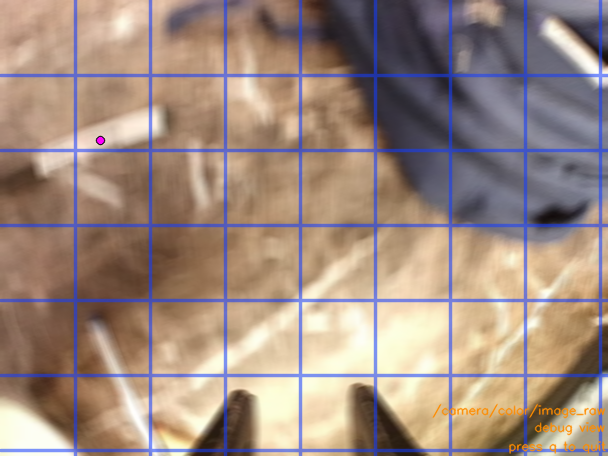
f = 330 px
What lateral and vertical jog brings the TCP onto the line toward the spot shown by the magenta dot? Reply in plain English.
I'd say 13.3 centimeters to the left and 6.6 centimeters up.
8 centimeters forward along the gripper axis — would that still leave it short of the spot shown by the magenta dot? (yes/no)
Yes.
